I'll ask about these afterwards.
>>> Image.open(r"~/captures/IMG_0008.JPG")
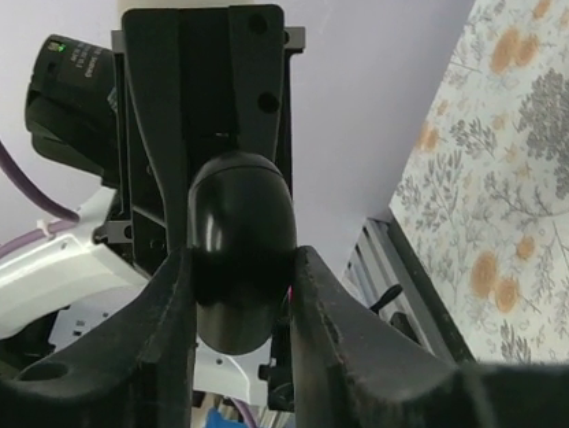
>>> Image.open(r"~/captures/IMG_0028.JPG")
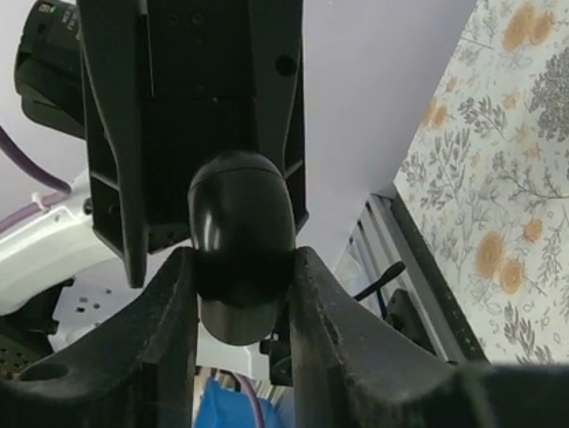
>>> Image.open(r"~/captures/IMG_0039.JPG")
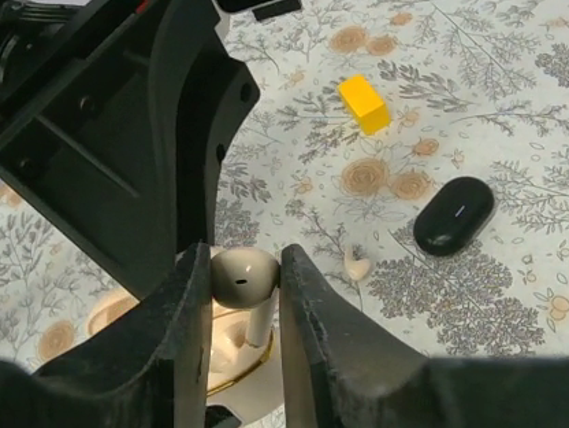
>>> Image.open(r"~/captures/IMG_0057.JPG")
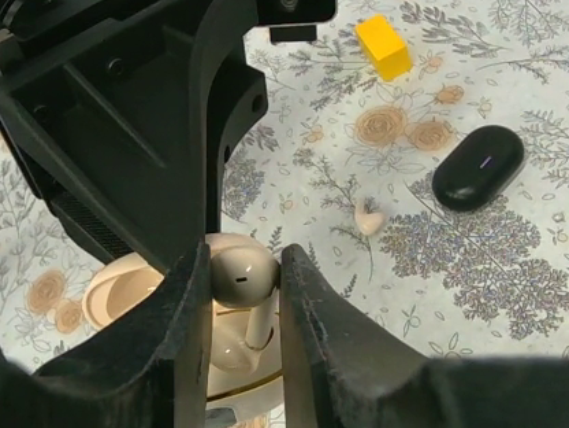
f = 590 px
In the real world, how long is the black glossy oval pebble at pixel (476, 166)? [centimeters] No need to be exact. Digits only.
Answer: 7
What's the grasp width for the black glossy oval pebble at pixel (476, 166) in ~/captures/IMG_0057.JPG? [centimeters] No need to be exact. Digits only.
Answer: 4
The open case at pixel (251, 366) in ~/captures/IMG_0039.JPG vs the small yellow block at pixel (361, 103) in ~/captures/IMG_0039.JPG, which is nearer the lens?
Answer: open case
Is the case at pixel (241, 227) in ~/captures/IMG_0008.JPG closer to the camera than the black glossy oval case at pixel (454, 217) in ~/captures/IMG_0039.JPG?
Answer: Yes
